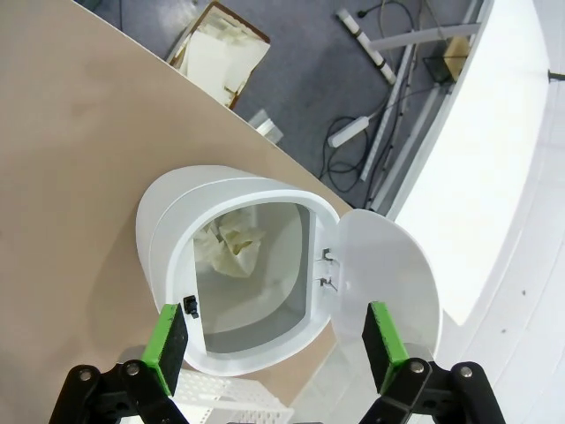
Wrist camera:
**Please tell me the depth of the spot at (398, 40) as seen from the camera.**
1.28 metres

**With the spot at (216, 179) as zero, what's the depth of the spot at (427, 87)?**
1.56 metres

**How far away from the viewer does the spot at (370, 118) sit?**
1.58 metres

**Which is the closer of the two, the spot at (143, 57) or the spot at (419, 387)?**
the spot at (419, 387)

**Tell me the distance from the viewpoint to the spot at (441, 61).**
1.79 metres

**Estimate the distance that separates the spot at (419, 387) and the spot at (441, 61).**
2.30 metres

